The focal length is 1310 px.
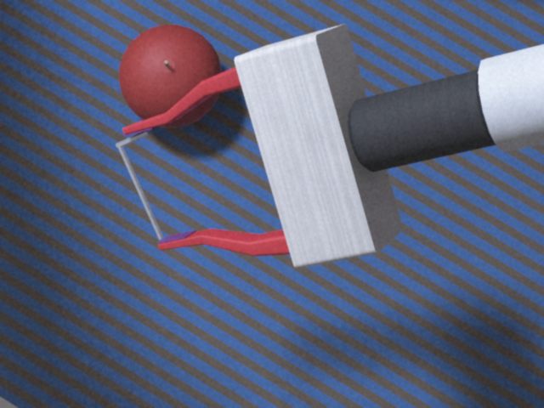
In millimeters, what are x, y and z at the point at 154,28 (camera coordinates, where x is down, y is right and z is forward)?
(-129, -86, 963)

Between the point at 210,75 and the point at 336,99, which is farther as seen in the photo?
the point at 210,75

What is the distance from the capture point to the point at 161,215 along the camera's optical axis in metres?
0.999

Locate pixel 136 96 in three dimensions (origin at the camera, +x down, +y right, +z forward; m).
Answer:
(-0.078, -0.098, 0.951)

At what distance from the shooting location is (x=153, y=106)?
949mm

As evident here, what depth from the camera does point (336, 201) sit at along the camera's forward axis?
702 millimetres

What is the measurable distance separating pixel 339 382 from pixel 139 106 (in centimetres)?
25.3

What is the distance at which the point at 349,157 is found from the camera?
2.278 ft

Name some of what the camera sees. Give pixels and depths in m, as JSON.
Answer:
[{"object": "hex key", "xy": [134, 178], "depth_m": 0.774}]

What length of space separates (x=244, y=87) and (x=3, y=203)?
13.95 inches

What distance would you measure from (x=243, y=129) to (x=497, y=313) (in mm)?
238

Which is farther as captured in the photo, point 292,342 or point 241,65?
point 292,342

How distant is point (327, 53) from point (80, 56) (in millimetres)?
367

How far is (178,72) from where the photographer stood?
94.2 cm

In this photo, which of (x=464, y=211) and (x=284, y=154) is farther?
(x=464, y=211)

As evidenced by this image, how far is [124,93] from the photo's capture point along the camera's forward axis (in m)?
0.962

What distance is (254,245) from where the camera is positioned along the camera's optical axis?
2.446 ft

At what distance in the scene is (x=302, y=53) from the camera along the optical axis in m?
0.689
